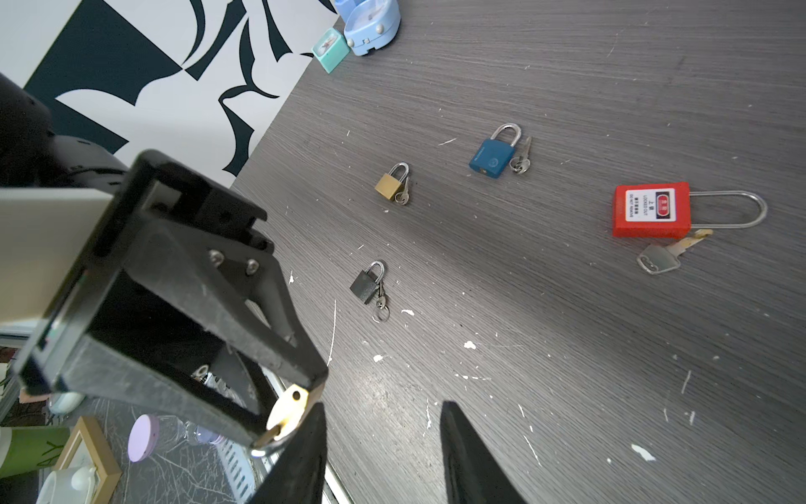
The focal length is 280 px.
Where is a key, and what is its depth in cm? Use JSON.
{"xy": [659, 259], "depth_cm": 23.1}
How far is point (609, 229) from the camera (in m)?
0.255
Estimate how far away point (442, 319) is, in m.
0.302
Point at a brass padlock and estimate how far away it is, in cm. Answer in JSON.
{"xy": [390, 186], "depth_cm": 38.5}
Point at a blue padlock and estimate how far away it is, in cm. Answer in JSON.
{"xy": [493, 154], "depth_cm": 31.9}
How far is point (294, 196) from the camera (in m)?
0.497
